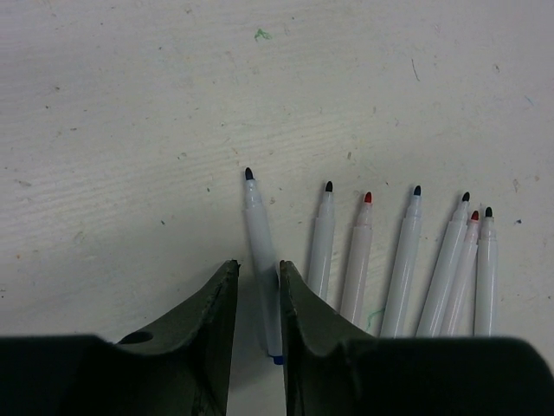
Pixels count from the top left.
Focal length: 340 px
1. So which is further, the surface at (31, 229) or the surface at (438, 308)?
Probably the surface at (438, 308).
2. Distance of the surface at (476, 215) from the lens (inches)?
The surface at (476, 215) sits about 6.9in away.
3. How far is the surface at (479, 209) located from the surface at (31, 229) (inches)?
I get 8.4in.
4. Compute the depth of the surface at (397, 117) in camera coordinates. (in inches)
Somewhere near 6.7in.
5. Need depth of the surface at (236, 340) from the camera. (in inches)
It's 6.0in away.
